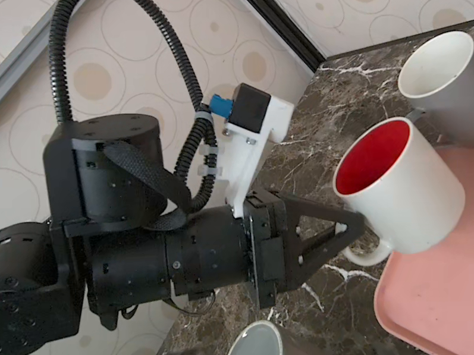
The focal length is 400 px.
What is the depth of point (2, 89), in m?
0.575
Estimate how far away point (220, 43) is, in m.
0.795
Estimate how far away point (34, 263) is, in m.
0.250
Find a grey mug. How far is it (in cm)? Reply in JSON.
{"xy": [458, 88], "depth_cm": 37.6}
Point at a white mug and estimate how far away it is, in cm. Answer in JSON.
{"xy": [395, 180], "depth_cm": 30.4}
